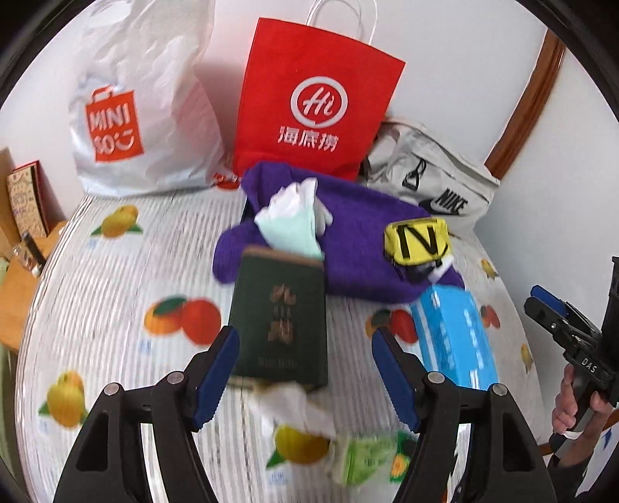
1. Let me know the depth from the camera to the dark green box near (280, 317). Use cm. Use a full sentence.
From where the picture was taken, the dark green box near (280, 317) is about 17.9 centimetres away.
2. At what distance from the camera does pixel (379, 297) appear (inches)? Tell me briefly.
The distance from the camera to pixel (379, 297) is 11.3 inches.
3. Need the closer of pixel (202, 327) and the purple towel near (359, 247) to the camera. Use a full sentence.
When pixel (202, 327) and the purple towel near (359, 247) are compared by distance to the camera, the closer is pixel (202, 327).
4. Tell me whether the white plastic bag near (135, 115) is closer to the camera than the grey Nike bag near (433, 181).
Yes
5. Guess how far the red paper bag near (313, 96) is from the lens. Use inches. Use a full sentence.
The camera is separated from the red paper bag near (313, 96) by 10.9 inches.
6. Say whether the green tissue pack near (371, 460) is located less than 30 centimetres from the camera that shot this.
Yes
